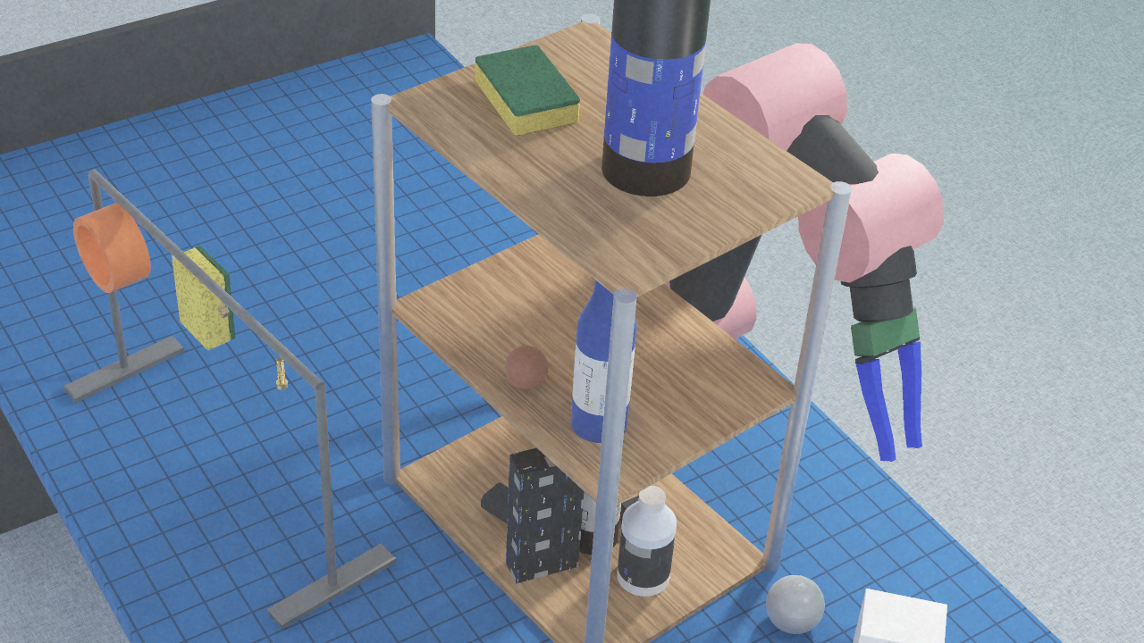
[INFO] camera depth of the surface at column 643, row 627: 2.0 meters.
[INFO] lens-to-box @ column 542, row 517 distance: 1.9 meters.
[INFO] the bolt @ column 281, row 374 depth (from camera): 1.8 meters.
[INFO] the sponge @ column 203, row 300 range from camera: 1.9 meters.
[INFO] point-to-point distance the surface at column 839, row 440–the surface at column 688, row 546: 0.3 meters.
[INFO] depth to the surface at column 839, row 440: 2.2 meters.
